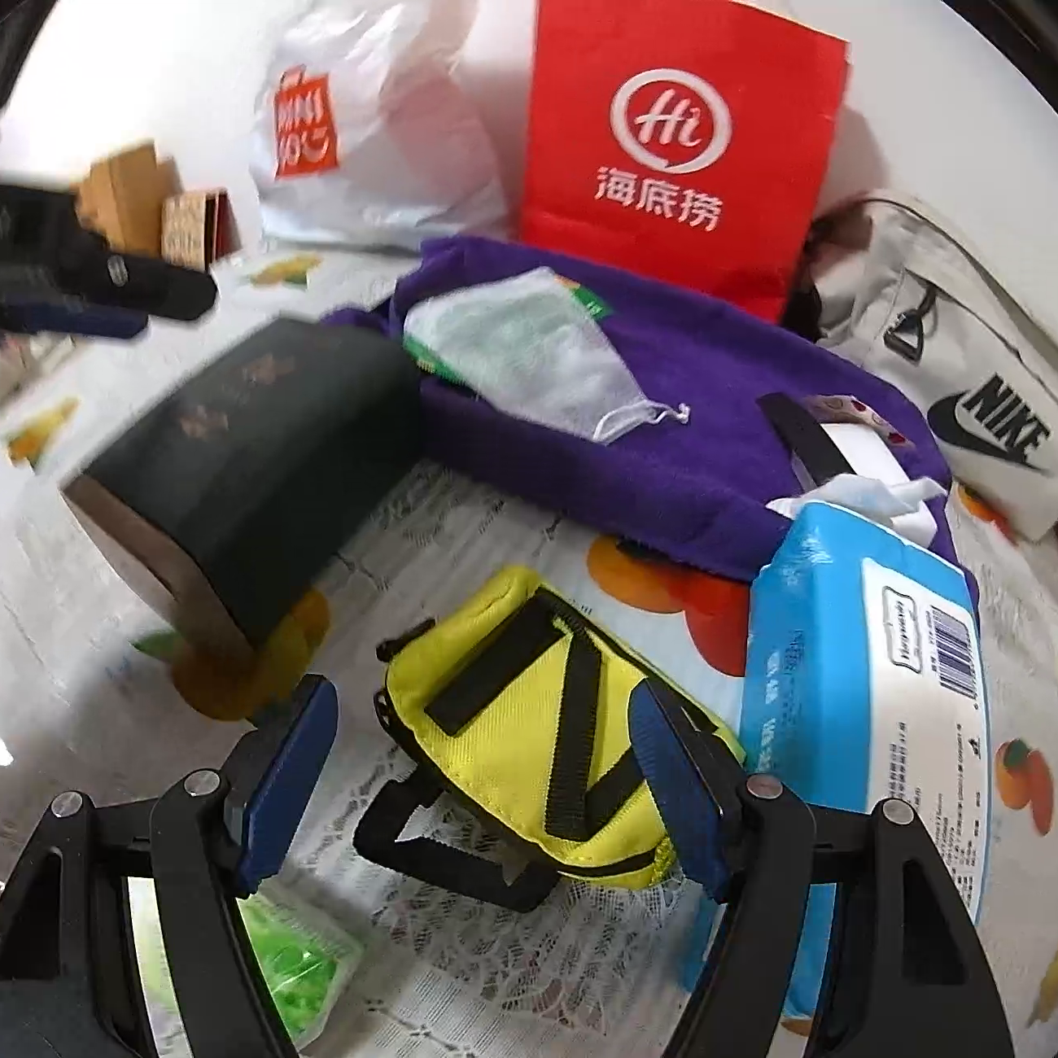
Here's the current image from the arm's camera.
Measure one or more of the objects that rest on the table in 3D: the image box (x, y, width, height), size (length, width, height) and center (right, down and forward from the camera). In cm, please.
- black box: [66, 319, 356, 343]; [11.8, 6.9, 6.1]; [-9.5, -1.7, 15.9] cm

